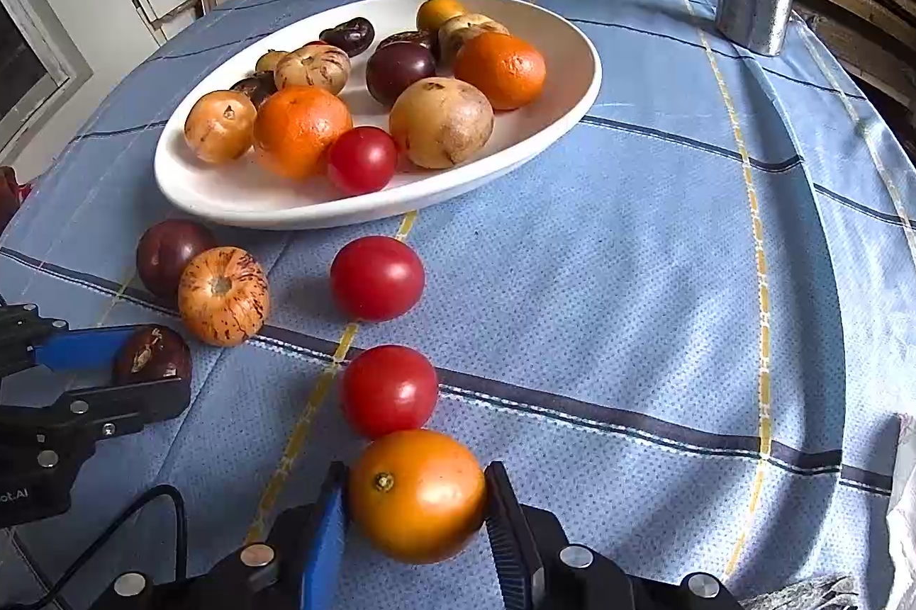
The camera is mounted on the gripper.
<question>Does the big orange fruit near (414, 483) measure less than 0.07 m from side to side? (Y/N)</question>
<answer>Y</answer>
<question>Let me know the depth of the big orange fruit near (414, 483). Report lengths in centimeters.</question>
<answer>That's 9.9 cm.</answer>
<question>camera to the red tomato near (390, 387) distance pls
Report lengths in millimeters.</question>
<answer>Maybe 124 mm.</answer>
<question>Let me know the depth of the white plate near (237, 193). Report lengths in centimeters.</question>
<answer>Maybe 20.3 cm.</answer>
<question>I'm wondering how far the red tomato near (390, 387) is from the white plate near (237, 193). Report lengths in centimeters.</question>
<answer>Close to 15.2 cm.</answer>
